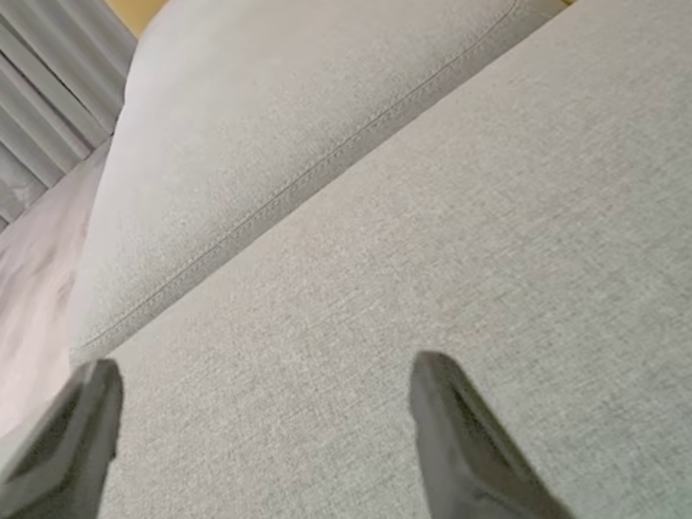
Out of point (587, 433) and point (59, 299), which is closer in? That's point (587, 433).
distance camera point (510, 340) It's 9 inches away.
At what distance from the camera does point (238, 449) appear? The camera is 11 inches from point (238, 449).
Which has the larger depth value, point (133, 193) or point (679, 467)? I think point (133, 193).
